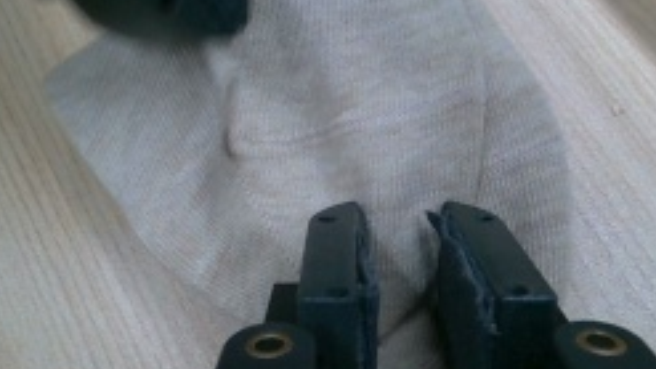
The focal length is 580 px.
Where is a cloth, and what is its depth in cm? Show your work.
Pixel: (367, 102)
Edge pixels: (176, 278), (508, 45)
Apparent span = sqrt((508 - 176)^2 + (278 - 45)^2) = 406 px
Actual span: about 6.6 cm
Distance = focal length * actual span / apparent span = 580 * 6.6 / 406 = 9.4 cm
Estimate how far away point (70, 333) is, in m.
0.119
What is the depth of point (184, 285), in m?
0.121
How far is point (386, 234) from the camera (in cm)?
9.0
